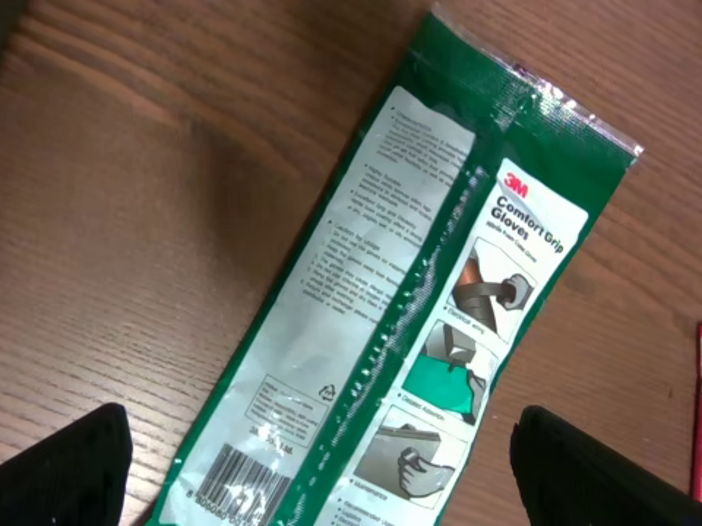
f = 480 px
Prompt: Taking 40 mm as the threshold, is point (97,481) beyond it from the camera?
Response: Yes

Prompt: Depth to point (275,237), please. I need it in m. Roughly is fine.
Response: 0.24 m

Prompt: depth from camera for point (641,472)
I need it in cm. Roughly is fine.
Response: 7 cm

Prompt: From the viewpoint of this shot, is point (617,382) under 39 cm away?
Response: Yes

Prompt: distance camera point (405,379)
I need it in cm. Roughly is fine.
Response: 23 cm

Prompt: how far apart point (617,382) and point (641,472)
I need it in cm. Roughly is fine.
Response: 25 cm

